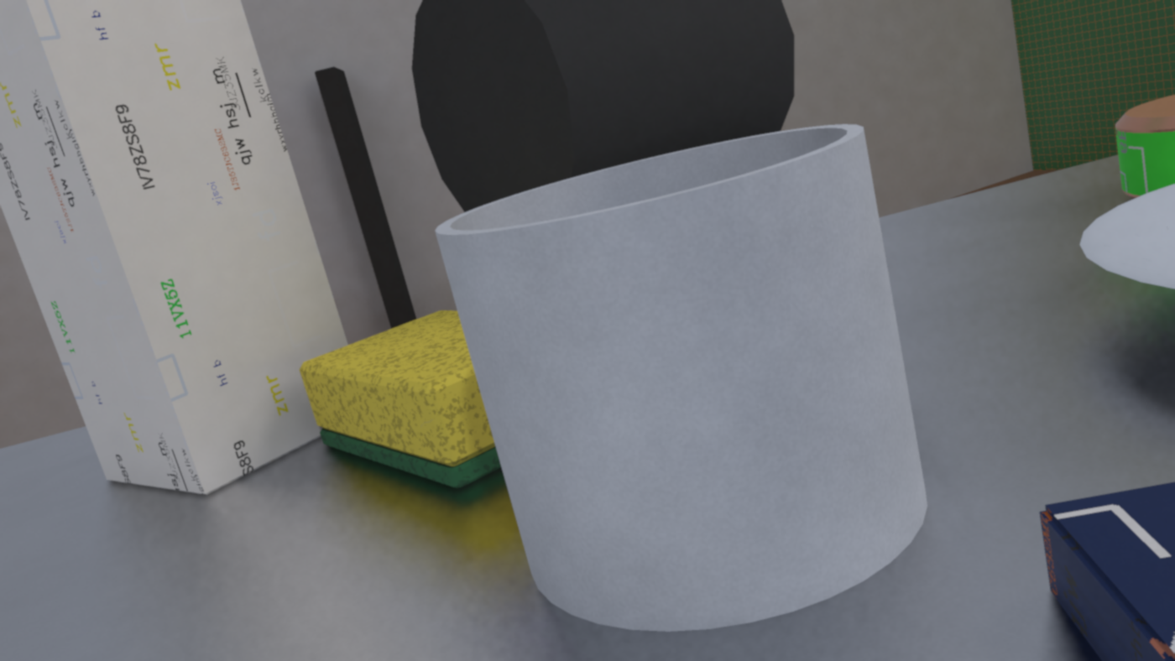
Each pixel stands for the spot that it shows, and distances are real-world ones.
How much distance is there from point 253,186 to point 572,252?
0.690 feet

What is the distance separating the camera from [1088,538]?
0.463 ft

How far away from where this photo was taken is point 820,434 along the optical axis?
165mm

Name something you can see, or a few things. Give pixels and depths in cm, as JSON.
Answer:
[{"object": "mug", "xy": [695, 379], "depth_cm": 15.8}]

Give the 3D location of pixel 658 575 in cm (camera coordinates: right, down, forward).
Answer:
(1.2, 4.3, 16.9)

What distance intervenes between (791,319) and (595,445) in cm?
3.9

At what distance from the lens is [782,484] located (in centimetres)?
16.4

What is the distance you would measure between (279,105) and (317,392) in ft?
8.907

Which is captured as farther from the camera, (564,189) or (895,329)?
(564,189)

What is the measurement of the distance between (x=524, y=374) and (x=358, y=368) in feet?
0.465

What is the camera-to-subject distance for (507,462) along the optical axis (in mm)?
189

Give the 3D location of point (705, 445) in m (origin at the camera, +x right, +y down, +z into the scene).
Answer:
(0.020, 0.019, 0.161)

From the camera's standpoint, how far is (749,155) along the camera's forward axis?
0.728 ft

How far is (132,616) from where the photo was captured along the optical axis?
0.235 m

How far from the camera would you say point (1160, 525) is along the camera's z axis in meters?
0.140

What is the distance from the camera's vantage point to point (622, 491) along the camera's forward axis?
0.167 meters

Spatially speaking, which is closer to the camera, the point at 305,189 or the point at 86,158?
the point at 86,158

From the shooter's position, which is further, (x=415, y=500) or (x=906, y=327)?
(x=906, y=327)
